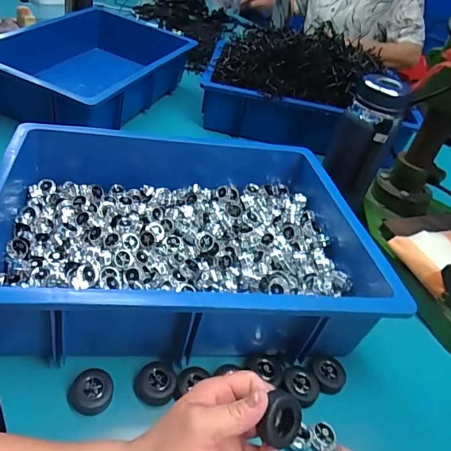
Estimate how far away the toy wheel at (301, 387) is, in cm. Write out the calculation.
Opposite edges: (286, 368), (314, 402)
Real size ≈ 4.5 cm
Size in the image = √((314 − 286)² + (402 − 368)²) = 44 px
Focal length ≈ 400 px
Depth = focal length × real size ÷ size in the image = 400 × 4.5 ÷ 44 = 40.9 cm
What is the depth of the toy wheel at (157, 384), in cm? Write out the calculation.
Opposite edges: (154, 361), (154, 407)
Real size ≈ 4.5 cm
Size in the image = 407 − 361 = 46 px
Depth = focal length × real size ÷ size in the image = 400 × 4.5 ÷ 46 = 39.1 cm
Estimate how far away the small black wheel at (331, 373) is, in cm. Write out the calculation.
Opposite edges: (328, 357), (328, 394)
Real size ≈ 4.0 cm
Size in the image = 394 − 357 = 37 px
Depth = focal length × real size ÷ size in the image = 400 × 4.0 ÷ 37 = 43.2 cm
